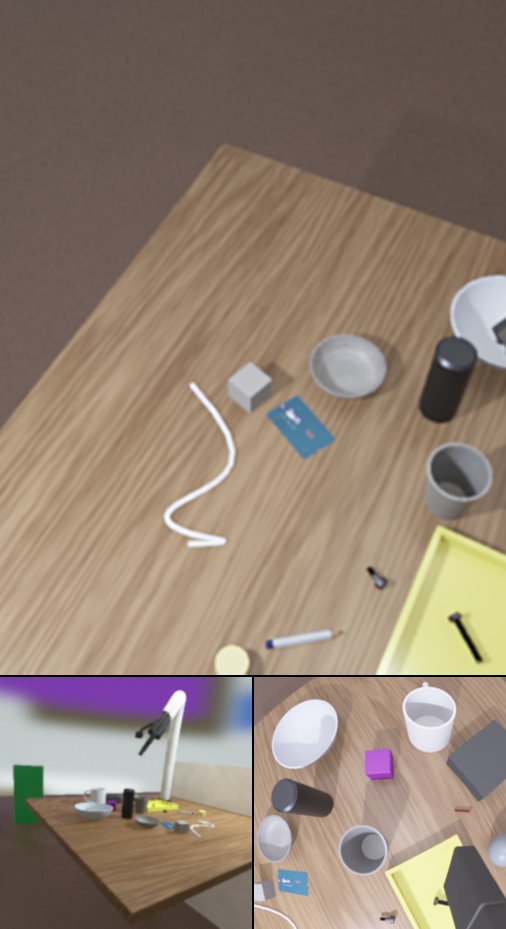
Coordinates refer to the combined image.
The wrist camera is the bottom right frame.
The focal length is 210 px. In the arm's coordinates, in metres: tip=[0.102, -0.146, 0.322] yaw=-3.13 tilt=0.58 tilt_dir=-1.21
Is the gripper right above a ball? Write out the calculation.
Ball: pixel (502, 850)
Where the gripper would land: (403, 839)
Error right in the image ≈ 0.169 m
Error up in the image ≈ -0.014 m
Image right, in the arm's axes = (cos(yaw), sin(yaw)) = (cos(-3.13), sin(-3.13)) = (-1.000, -0.012)
Image up, in the arm's axes = (-sin(yaw), cos(yaw)) = (0.012, -1.000)
Move = error right * image right + error up * image up = 0.169 * (-1.000, -0.012) + (-0.014) * (0.012, -1.000) = (-0.169, 0.012) m
Goal = tip + move = (0.102, -0.146) + (-0.169, 0.012) = (-0.067, -0.134) m
Length of the move = sqrt((-0.169)^2 + 0.012^2) = 0.169 m
Lined up (within 0.02 m)? 0.169 >= 0.02, so no
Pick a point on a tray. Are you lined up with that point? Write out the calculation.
Tray: pixel (420, 899)
Where the gripper would land: (403, 839)
Error right in the image ≈ 0.036 m
Error up in the image ≈ -0.112 m
Image right, in the arm's axes = (cos(yaw), sin(yaw)) = (cos(-3.13), sin(-3.13)) = (-1.000, -0.012)
Image up, in the arm's axes = (-sin(yaw), cos(yaw)) = (0.012, -1.000)
Move = error right * image right + error up * image up = 0.036 * (-1.000, -0.012) + (-0.112) * (0.012, -1.000) = (-0.037, 0.112) m
Goal = tip + move = (0.102, -0.146) + (-0.037, 0.112) = (0.065, -0.034) m
Length of the move = sqrt((-0.037)^2 + 0.112^2) = 0.118 m
Lined up (within 0.02 m)? 0.118 >= 0.02, so no
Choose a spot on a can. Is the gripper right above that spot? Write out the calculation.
Can: pixel (300, 799)
Where the gripper would land: (403, 839)
Error right in the image ≈ -0.139 m
Error up in the image ≈ 0.061 m
Image right, in the arm's axes = (cos(yaw), sin(yaw)) = (cos(-3.13), sin(-3.13)) = (-1.000, -0.012)
Image up, in the arm's axes = (-sin(yaw), cos(yaw)) = (0.012, -1.000)
Move = error right * image right + error up * image up = -0.139 * (-1.000, -0.012) + 0.061 * (0.012, -1.000) = (0.140, -0.059) m
Goal = tip + move = (0.102, -0.146) + (0.140, -0.059) = (0.242, -0.205) m
Length of the move = sqrt(0.140^2 + (-0.059)^2) = 0.152 m
Lined up (within 0.02 m)? 0.152 >= 0.02, so no
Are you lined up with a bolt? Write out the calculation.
Bolt: pixel (463, 811)
Where the gripper would land: (403, 839)
Error right in the image ≈ 0.111 m
Error up in the image ≈ 0.052 m
Image right, in the arm's axes = (cos(yaw), sin(yaw)) = (cos(-3.13), sin(-3.13)) = (-1.000, -0.012)
Image up, in the arm's axes = (-sin(yaw), cos(yaw)) = (0.012, -1.000)
Move = error right * image right + error up * image up = 0.111 * (-1.000, -0.012) + 0.052 * (0.012, -1.000) = (-0.110, -0.053) m
Goal = tip + move = (0.102, -0.146) + (-0.110, -0.053) = (-0.008, -0.199) m
Length of the move = sqrt((-0.110)^2 + (-0.053)^2) = 0.122 m
Lined up (within 0.02 m)? 0.122 >= 0.02, so no
